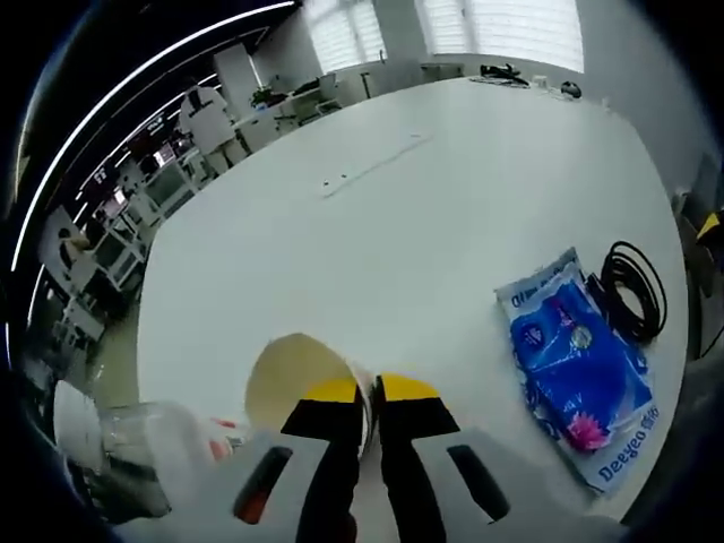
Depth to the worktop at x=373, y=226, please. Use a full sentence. Seen from the camera, the worktop at x=373, y=226 lies at a depth of 11.5 inches.
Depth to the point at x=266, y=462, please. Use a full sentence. Seen from the camera, the point at x=266, y=462 lies at a depth of 1.8 inches.
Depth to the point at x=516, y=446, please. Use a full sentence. Seen from the camera, the point at x=516, y=446 lies at a depth of 4.4 inches.
